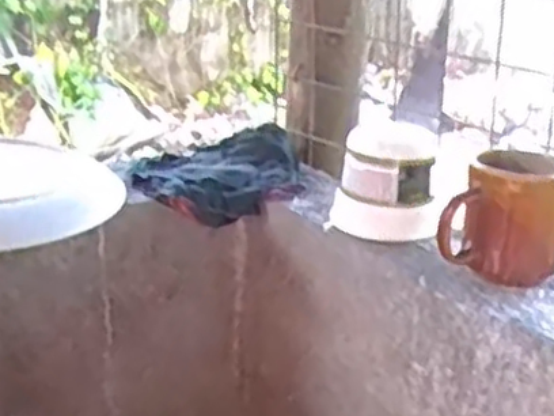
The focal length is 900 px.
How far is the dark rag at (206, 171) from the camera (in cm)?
86.1
